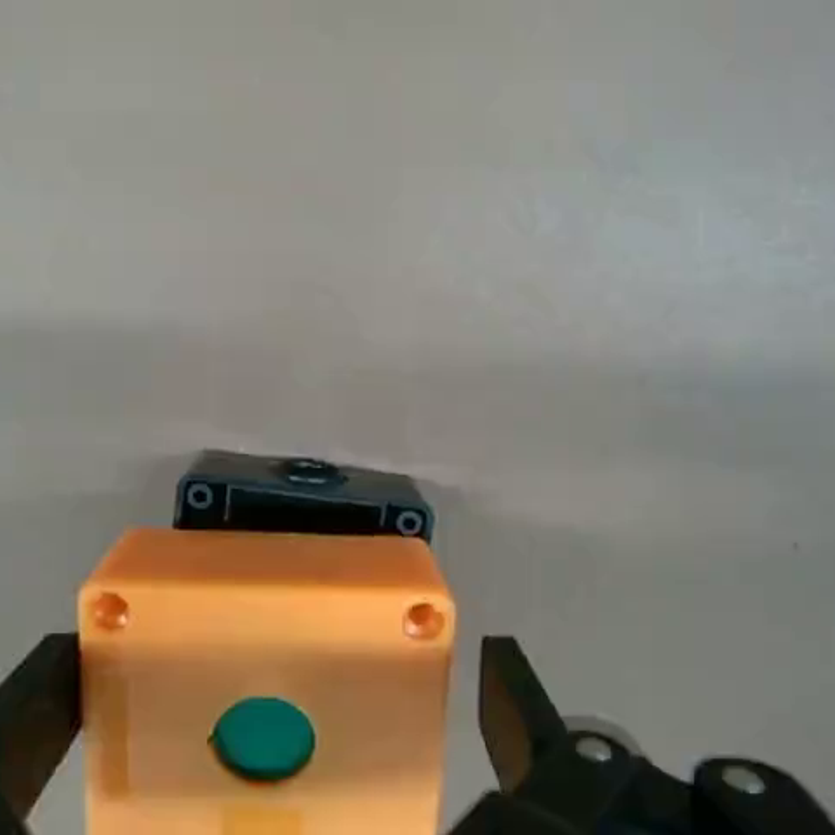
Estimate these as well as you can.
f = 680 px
Query: Which ways, and how much each, should the gripper shift so its fingertips land on the green button?
Result: Left 0.3 cm / down 1.0 cm / back 2.2 cm
Query: how far sideways is the orange button box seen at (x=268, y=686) from the tool tip
Result: Left 0.2 cm
